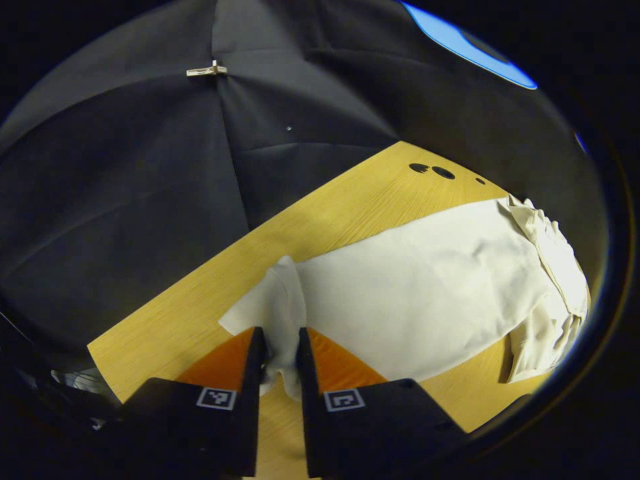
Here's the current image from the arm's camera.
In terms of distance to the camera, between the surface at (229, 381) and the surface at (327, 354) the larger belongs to the surface at (327, 354).
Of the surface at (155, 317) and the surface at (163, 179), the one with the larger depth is the surface at (163, 179).
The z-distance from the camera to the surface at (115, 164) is two hundred seventy-nine millimetres.
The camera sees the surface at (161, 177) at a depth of three hundred eighty-two millimetres.
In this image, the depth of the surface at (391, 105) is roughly four hundred fourteen millimetres.
